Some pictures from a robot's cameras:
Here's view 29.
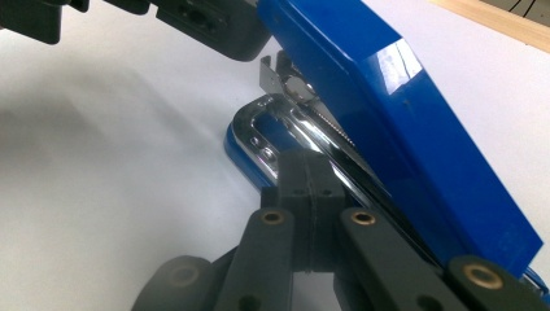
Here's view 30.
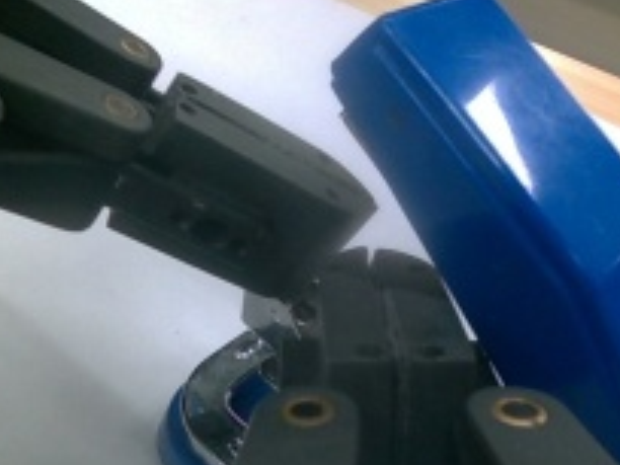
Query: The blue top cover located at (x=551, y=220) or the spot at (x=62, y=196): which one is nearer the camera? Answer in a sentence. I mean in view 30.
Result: When the blue top cover located at (x=551, y=220) and the spot at (x=62, y=196) are compared by distance to the camera, the closer is the blue top cover located at (x=551, y=220).
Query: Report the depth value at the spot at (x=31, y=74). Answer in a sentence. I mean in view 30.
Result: The range from the camera to the spot at (x=31, y=74) is 3.3 inches.
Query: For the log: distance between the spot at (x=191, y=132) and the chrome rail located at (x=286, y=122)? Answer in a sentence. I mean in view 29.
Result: distance from the spot at (x=191, y=132) to the chrome rail located at (x=286, y=122) is roughly 2.1 inches
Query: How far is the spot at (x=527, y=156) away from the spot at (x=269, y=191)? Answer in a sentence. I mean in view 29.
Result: The distance of the spot at (x=527, y=156) from the spot at (x=269, y=191) is about 5.6 inches.
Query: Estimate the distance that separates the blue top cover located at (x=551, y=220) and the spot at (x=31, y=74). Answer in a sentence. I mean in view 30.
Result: distance from the blue top cover located at (x=551, y=220) to the spot at (x=31, y=74) is roughly 2.6 inches
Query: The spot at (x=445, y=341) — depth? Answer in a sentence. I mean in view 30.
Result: From the look of it, the spot at (x=445, y=341) is 2.7 inches from the camera.
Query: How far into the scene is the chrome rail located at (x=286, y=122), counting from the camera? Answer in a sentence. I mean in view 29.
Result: Looking through the camera, the chrome rail located at (x=286, y=122) is about 4.6 inches away.
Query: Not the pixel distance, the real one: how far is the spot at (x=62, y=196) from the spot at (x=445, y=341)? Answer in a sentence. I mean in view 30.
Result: The spot at (x=62, y=196) and the spot at (x=445, y=341) sit about 2.2 inches from each other.
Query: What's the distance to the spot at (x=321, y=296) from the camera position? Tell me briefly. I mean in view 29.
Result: The spot at (x=321, y=296) is at a depth of 3.9 inches.
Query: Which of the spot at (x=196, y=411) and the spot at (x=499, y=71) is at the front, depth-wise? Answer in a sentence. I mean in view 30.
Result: Weighing the spot at (x=196, y=411) against the spot at (x=499, y=71) for camera distance, the nearer is the spot at (x=499, y=71).
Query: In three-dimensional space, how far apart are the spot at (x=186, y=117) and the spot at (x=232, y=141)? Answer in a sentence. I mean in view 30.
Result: A string stretched from the spot at (x=186, y=117) to the spot at (x=232, y=141) would measure 0.3 inches.
